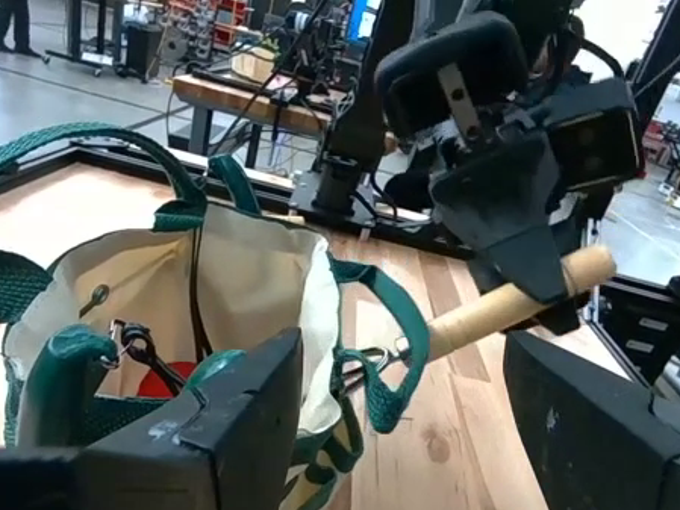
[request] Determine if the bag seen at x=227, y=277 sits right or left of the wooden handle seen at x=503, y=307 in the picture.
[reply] left
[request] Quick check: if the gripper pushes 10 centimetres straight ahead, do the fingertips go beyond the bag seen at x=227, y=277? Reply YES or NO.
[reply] NO
